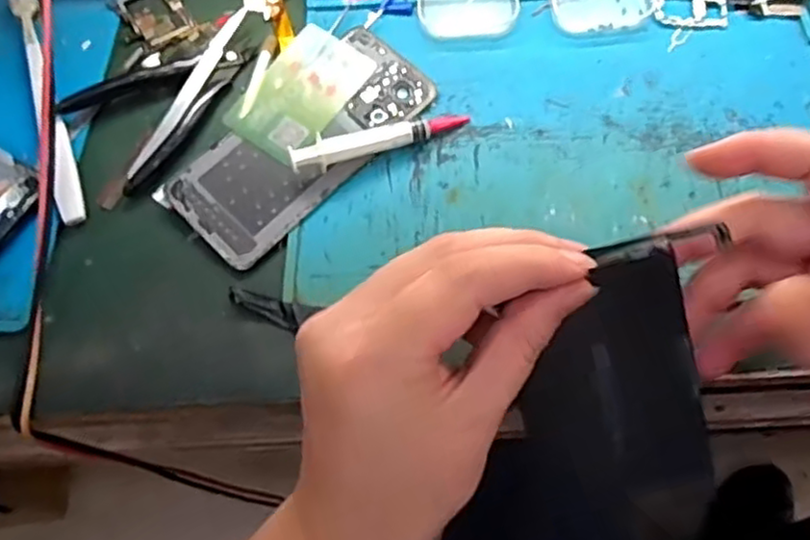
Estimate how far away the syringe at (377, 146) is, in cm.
39.8
